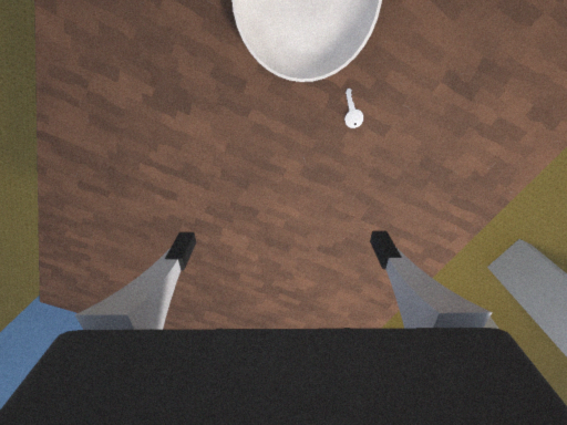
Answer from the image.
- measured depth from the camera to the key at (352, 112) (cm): 37
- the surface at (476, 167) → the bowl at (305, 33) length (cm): 31
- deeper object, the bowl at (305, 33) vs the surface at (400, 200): surface at (400, 200)
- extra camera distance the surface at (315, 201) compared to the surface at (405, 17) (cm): 13
